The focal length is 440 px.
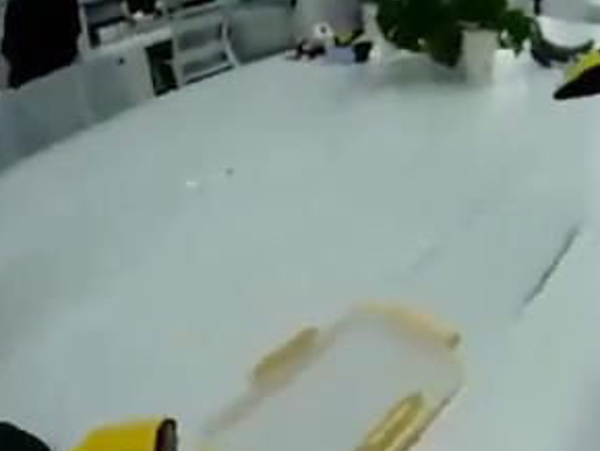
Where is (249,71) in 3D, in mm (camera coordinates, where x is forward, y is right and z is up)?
(1156, -152, 418)

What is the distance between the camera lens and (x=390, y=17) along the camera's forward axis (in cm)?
79.6

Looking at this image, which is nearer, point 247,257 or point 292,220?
point 247,257

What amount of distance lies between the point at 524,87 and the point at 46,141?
43.87 inches

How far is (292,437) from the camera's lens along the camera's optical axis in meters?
0.267

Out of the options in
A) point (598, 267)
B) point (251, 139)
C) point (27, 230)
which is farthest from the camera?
point (251, 139)

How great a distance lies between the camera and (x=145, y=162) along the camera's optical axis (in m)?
0.708

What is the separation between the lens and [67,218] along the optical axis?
58.9 centimetres

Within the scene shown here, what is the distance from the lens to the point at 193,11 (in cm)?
270.6

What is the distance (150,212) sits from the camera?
558 millimetres

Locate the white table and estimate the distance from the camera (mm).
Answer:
(241,216), 510 mm

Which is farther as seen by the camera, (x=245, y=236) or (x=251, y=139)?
(x=251, y=139)

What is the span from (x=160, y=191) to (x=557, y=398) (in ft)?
1.776

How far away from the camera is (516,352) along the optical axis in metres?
0.285

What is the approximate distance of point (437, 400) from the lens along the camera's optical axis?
267 millimetres

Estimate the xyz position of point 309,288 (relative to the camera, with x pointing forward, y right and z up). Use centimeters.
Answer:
(38.8, 0.7, -5.6)

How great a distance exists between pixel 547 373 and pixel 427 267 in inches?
5.92

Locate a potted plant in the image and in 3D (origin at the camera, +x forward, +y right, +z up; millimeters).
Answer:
[437, 9], at (745, 249, 420)

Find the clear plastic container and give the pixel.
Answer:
[334, 418]

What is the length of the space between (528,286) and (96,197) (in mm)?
595
